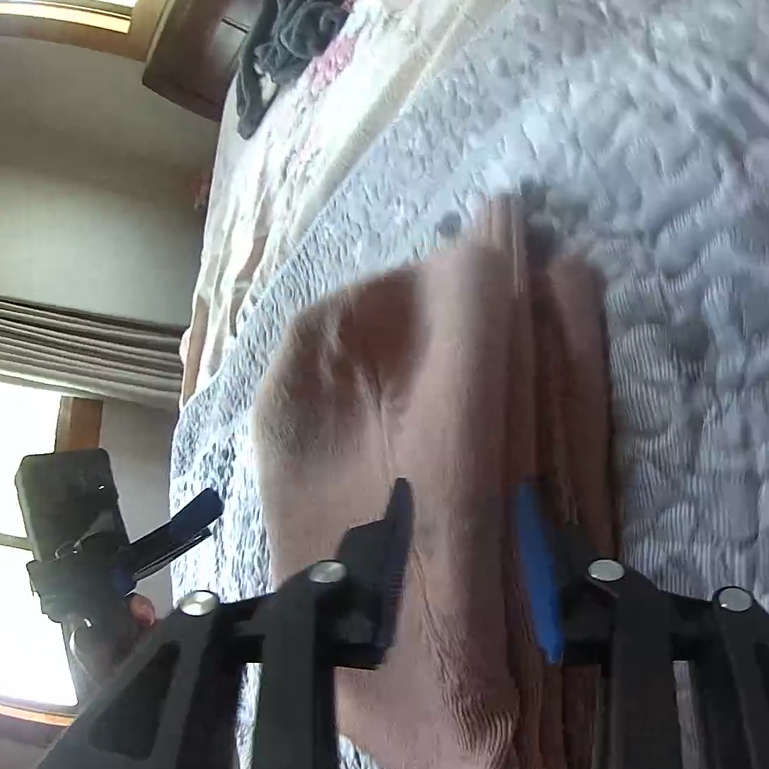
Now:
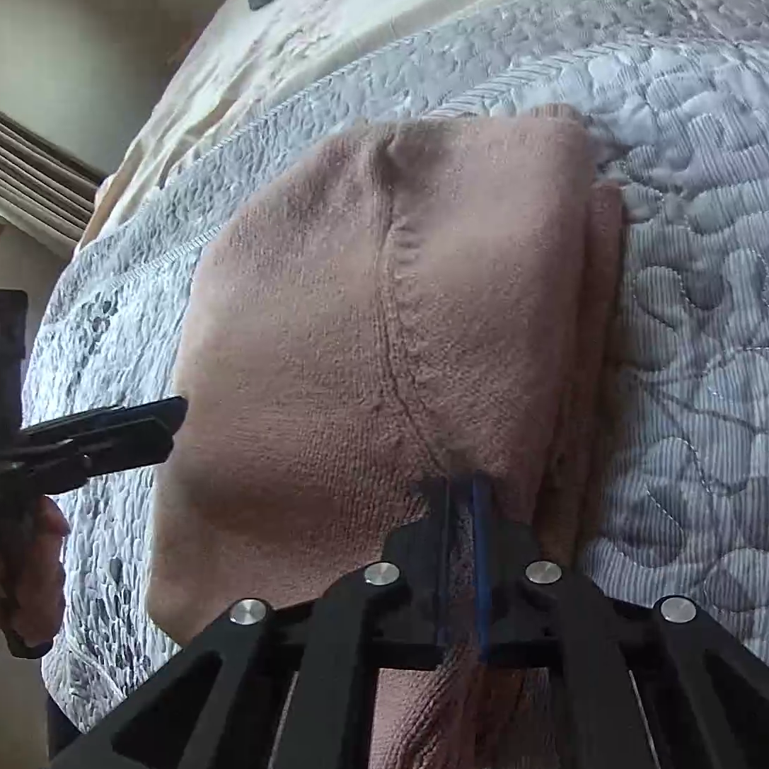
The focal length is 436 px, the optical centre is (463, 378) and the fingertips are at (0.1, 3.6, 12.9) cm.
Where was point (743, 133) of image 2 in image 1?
[677, 145]
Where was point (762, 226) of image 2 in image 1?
[723, 257]
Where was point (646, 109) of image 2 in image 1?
[585, 158]
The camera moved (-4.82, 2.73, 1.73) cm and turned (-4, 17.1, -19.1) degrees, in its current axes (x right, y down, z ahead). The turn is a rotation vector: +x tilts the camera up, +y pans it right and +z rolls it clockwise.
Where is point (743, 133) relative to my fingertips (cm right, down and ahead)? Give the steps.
Match in image 1: (677, 145)
Lens distortion: too large to triangulate
Depth ≈ 12.4 cm
Right of the camera ≈ 11.0 cm
Down from the camera ≈ -9.6 cm
From the fingertips = (right, down, depth) - fingertips = (11.0, -9.6, 12.4) - (0.1, 3.6, 12.9) = (10.9, -13.2, -0.5) cm
Between the fingers? no
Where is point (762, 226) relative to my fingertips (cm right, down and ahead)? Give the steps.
Match in image 1: (723, 257)
Lens distortion: too large to triangulate
Depth ≈ 11.9 cm
Right of the camera ≈ 10.5 cm
Down from the camera ≈ -5.3 cm
From the fingertips = (right, down, depth) - fingertips = (10.5, -5.3, 11.9) - (0.1, 3.6, 12.9) = (10.4, -8.9, -1.0) cm
Between the fingers? no
